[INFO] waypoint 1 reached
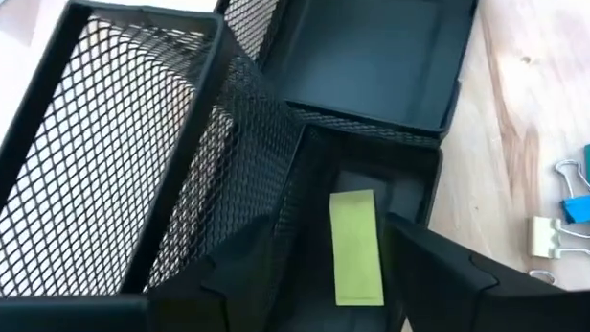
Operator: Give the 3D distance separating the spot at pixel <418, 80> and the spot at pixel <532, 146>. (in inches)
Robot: 2in or so.
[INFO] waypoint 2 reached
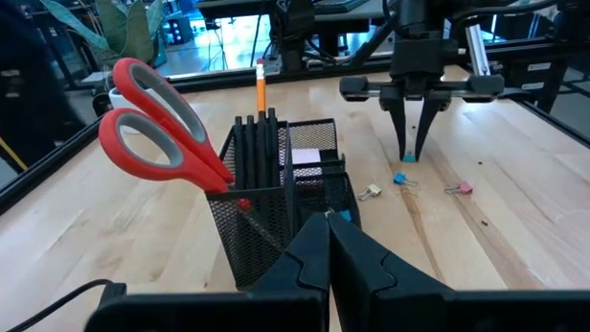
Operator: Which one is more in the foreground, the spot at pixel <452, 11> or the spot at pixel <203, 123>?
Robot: It's the spot at pixel <452, 11>.
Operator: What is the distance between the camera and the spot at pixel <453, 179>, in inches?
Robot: The spot at pixel <453, 179> sits about 14in away.
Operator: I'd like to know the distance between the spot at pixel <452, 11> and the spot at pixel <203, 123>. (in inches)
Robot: Looks like 17in.
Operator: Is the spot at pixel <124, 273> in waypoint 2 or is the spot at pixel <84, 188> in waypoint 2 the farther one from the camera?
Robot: The spot at pixel <84, 188> in waypoint 2 is deeper.
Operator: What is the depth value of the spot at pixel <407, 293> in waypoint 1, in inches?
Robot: Maybe 3in.
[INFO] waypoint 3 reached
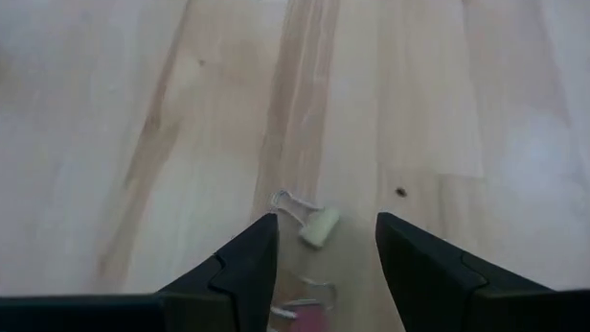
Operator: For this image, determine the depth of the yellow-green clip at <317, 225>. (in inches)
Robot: 5in from the camera.
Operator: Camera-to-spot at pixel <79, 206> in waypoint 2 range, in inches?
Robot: 15in from the camera.
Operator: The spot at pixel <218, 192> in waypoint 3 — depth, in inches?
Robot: Roughly 5in from the viewpoint.
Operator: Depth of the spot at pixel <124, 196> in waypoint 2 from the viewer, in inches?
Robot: I'd estimate 16in.
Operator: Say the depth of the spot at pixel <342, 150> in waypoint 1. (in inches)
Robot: Somewhere near 6in.
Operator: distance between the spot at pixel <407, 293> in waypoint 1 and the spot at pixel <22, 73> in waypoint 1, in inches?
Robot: I get 13in.
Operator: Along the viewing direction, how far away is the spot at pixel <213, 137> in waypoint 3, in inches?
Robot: I'd say 5in.
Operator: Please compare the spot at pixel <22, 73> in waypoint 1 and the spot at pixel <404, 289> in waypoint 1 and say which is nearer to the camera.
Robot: The spot at pixel <404, 289> in waypoint 1 is closer to the camera.
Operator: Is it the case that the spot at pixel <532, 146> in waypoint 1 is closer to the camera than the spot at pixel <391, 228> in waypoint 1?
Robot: no
